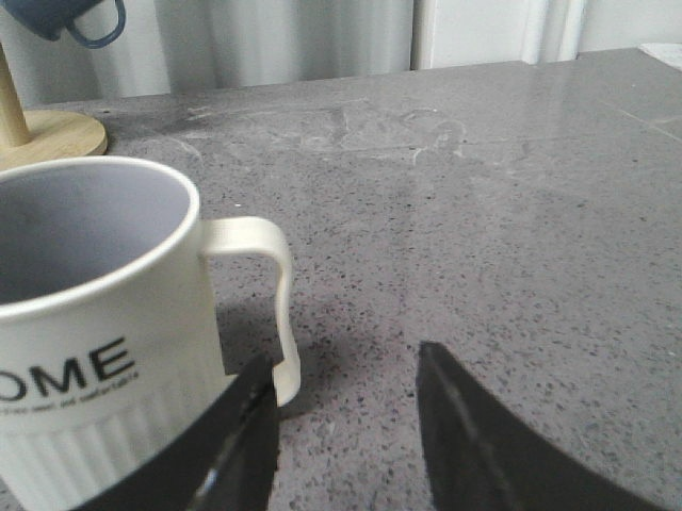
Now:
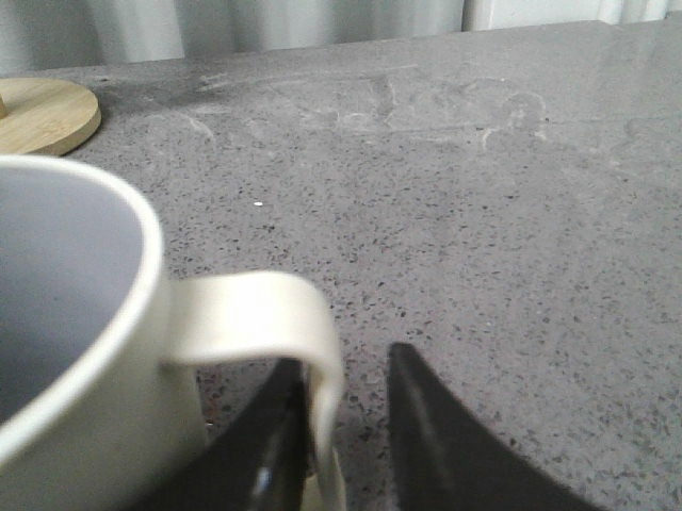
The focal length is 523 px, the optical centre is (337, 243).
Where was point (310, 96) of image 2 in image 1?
[279, 124]
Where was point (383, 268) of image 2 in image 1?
[330, 247]
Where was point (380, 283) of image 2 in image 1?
[328, 257]
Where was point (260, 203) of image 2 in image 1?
[239, 205]
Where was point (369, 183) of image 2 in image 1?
[323, 189]
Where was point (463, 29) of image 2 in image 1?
[410, 68]
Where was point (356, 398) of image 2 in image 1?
[307, 326]
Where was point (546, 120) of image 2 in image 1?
[464, 142]
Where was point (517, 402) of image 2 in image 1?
[415, 325]
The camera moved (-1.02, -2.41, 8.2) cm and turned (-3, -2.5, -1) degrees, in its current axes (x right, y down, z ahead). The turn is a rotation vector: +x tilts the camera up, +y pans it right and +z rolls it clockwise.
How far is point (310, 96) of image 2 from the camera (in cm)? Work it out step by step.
Same point in image 1: (279, 124)
Lens distortion: small
With the camera's turn undone = (279, 124) rotated by (3, 2.5, 1) degrees = (304, 95)
Shift in x = 304 - 310 = -6 px, too small to triangulate
Depth: about 38.0 cm
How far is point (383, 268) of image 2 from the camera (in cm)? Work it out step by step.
Same point in image 1: (330, 247)
Lens distortion: small
With the camera's turn undone = (330, 247) rotated by (3, 2.5, 1) degrees = (353, 220)
Shift in y = 220 - 268 = -48 px
Pixels from centre = 220 - 243 = -23 px
Depth = (focal length * move down - pixels from centre * move ahead) / shift = (523 * (-2.41) - (-23) * 8.2) / (-48) = (-1260.43 - (-188.6)) / (-48) = -1071.83 / (-48) = 22.3 cm
